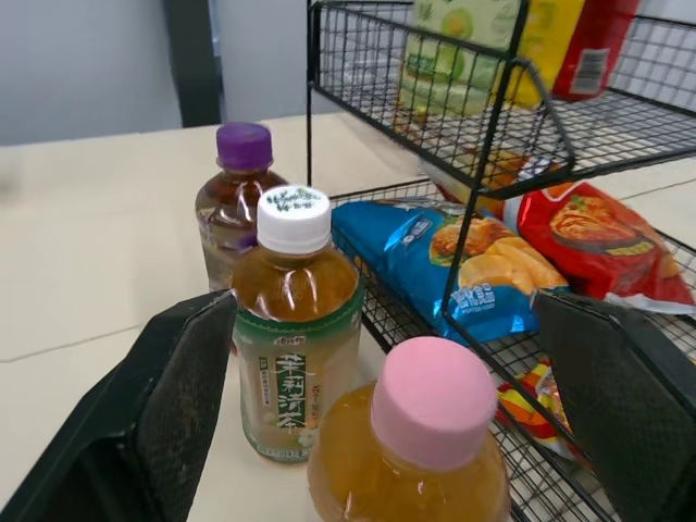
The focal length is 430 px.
<question>Assess if the point at x=492, y=493 is at a larger distance from the camera than the point at x=392, y=252.</question>
<answer>No.</answer>
<question>Could you estimate how far the point at x=454, y=278 is from the camera?</question>
<answer>Around 0.23 meters.</answer>
<question>Give the 3D distance separating the point at x=454, y=278 and the point at x=492, y=493.</question>
<answer>Around 0.12 meters.</answer>
